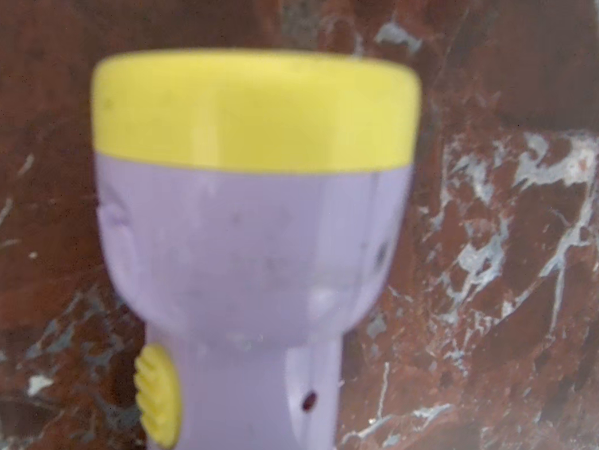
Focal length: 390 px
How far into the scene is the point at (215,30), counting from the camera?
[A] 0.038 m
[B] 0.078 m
[B]
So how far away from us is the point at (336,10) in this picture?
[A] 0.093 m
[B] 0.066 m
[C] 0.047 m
[A]
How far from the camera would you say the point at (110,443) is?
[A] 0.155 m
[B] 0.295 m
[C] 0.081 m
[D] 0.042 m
[C]
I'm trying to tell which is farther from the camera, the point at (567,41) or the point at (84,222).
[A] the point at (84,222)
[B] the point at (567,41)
[B]
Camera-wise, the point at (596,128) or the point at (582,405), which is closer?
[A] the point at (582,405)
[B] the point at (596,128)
[B]
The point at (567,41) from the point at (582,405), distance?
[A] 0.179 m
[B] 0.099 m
[A]
